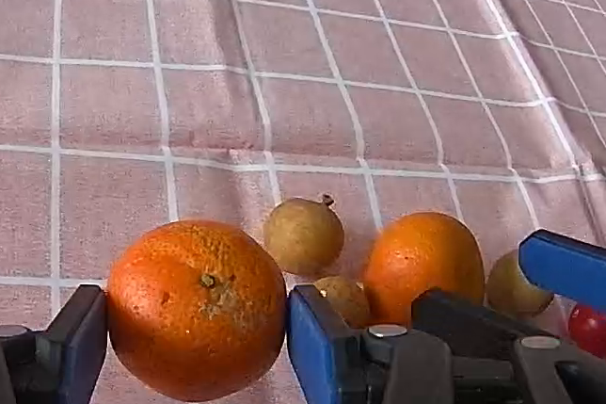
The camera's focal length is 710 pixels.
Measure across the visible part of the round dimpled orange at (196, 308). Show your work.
Actual span ≈ 4.0 cm
Edges: (188, 219), (206, 401)
Span in pixels = √((206 − 188)² + (401 − 219)²) = 183 px
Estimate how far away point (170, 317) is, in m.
0.14
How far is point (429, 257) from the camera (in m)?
0.20
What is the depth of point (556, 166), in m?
0.30
